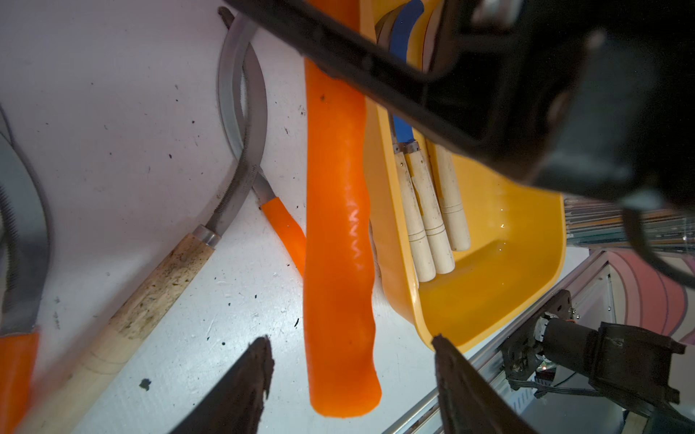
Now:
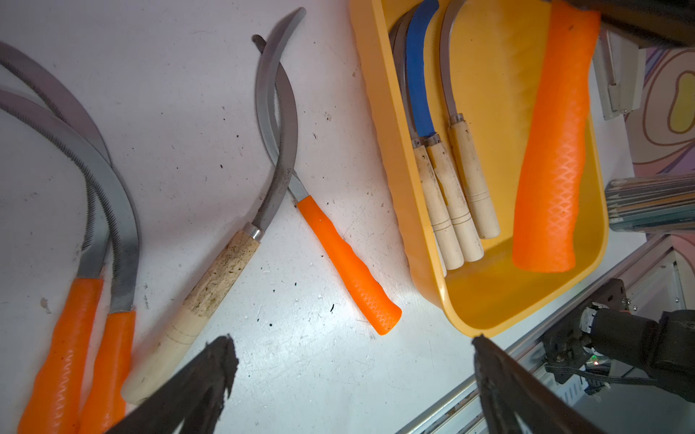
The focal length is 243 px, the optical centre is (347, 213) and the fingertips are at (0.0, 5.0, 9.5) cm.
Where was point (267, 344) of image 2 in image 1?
[218, 365]
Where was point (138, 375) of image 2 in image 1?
[37, 417]
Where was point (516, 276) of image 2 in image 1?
[483, 290]
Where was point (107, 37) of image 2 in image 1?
out of view
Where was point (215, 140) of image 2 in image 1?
[164, 124]
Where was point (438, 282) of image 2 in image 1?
[411, 293]
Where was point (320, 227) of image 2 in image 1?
[287, 233]
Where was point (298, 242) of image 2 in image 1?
[261, 249]
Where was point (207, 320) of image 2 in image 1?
[141, 342]
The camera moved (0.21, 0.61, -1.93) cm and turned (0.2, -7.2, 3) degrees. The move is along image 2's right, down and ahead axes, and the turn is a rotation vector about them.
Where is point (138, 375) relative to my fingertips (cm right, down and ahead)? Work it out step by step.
In image 1: (37, 417)
Lens distortion: small
Corrected for the turn = (37, 417) rotated by (-0.2, 7.2, -3) degrees = (115, 405)
Parallax in y = 405 − 375 = 30 px
Pixels from centre = 405 − 213 = 192 px
Depth = (focal length × move down − pixels from centre × move ahead) / parallax = (243 × 0.61 − 192 × (-1.93)) / 30 = (148.23 − (-370.56)) / 30 = 518.79 / 30 = 17.3 cm
Right of the camera ≈ -15.0 cm
Down from the camera ≈ 10.8 cm
Offset = (right, down, depth) − fingertips = (-15.0, 10.8, 17.3) − (0.0, 5.0, 9.5) = (-15.0, 5.8, 7.8) cm
Would the fingertips close on that exact spot? no
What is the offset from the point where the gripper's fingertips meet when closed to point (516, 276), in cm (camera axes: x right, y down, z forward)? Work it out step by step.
In image 1: (483, 290)
Lens distortion: small
Corrected for the turn = (483, 290) rotated by (-0.2, 7.2, -3) degrees = (531, 289)
Parallax in x = 531 − 516 = 15 px
Pixels from centre = 531 − 347 = 184 px
Depth = (focal length × move right − pixels from centre × move ahead) / parallax = (243 × 0.21 − 184 × (-1.93)) / 15 = (51.03 − (-355.12)) / 15 = 406.15 / 15 = 27.1 cm
Right of the camera ≈ 18.8 cm
Down from the camera ≈ 6.6 cm
Offset = (right, down, depth) − fingertips = (18.8, 6.6, 27.1) − (0.0, 5.0, 9.5) = (18.8, 1.6, 17.6) cm
Would the fingertips close on that exact spot? no
